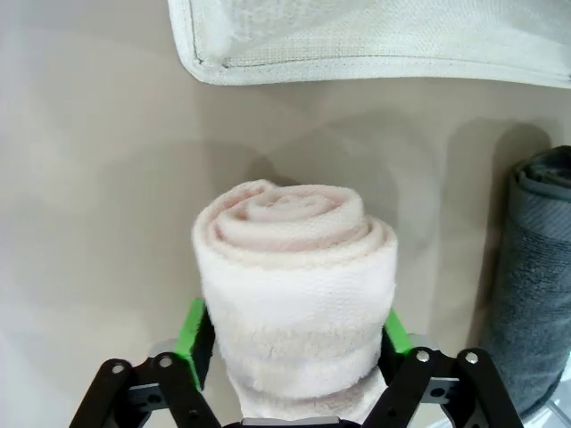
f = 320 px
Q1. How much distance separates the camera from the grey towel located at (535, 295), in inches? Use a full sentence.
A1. In camera coordinates, the grey towel located at (535, 295) has a depth of 5.8 inches.

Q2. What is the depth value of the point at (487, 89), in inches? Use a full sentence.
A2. The distance between the camera and the point at (487, 89) comes out to 6.1 inches.

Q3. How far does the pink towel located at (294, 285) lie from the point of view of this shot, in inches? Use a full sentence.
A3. From the lens, the pink towel located at (294, 285) is about 3.6 inches away.

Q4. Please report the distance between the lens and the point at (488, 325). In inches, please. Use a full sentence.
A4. From where the picture was taken, the point at (488, 325) is about 7.7 inches away.

